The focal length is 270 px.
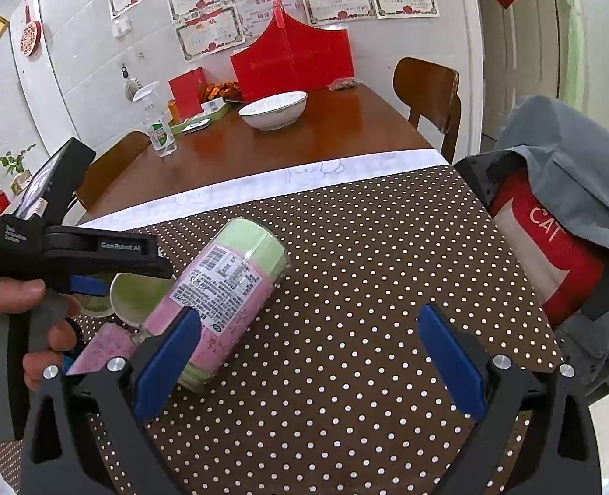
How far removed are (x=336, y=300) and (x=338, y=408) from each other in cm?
9.2

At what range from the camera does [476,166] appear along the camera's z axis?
39.4 cm

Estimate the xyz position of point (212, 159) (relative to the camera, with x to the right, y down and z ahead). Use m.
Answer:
(-0.197, -0.184, 0.531)

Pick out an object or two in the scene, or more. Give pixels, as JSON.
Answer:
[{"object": "grey jacket", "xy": [593, 192]}]

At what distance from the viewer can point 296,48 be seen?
0.720m

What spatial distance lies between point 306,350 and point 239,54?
942mm

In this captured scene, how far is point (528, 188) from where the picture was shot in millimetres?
358

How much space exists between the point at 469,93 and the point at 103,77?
1.811m

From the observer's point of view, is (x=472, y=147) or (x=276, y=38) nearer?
(x=276, y=38)

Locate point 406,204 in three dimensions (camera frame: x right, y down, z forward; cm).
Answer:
(11.5, -4.8, 28.9)

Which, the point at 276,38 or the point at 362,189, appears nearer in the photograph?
the point at 362,189

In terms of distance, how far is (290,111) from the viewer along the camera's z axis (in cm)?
53.9

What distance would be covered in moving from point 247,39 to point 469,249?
43.92 inches

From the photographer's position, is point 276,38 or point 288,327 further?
point 276,38

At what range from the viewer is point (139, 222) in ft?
1.355

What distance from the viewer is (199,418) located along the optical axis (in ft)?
0.549

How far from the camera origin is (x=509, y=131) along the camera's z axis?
1.273 feet

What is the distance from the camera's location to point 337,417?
6.07 inches
